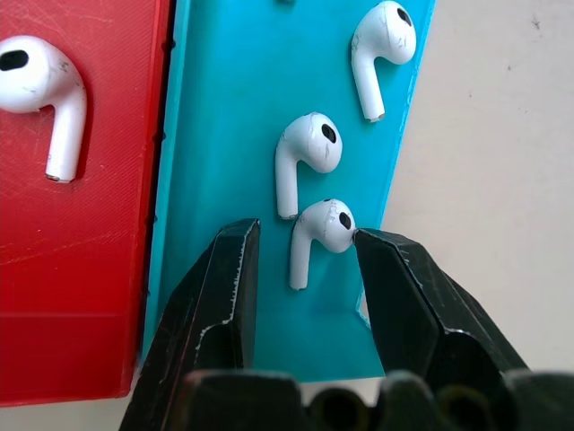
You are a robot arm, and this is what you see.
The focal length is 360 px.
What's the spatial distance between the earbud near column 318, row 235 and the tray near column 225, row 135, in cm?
~3.9 cm
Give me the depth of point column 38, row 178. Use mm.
~85 mm
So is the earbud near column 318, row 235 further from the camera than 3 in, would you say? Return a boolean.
True
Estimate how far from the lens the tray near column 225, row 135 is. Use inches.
~3.9 in
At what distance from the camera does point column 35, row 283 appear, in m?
~0.091 m
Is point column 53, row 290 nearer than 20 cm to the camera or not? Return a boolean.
True
